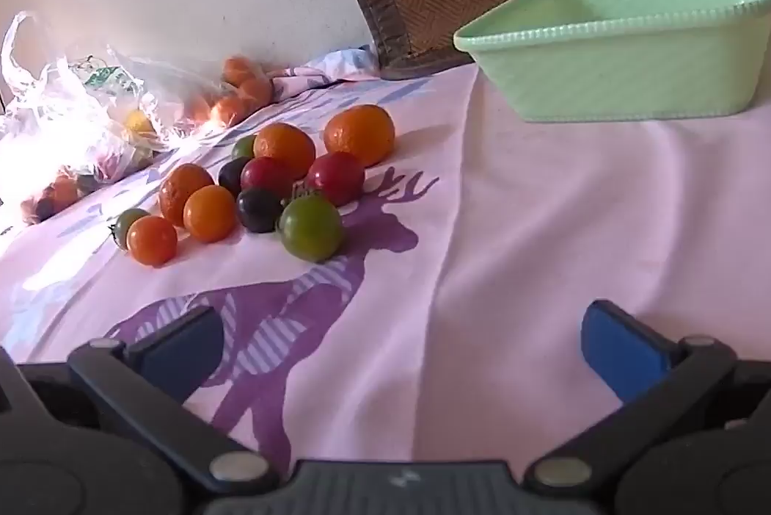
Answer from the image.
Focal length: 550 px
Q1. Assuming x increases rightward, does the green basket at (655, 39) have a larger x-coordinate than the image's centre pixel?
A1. Yes.

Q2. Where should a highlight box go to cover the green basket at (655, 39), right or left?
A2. Right.

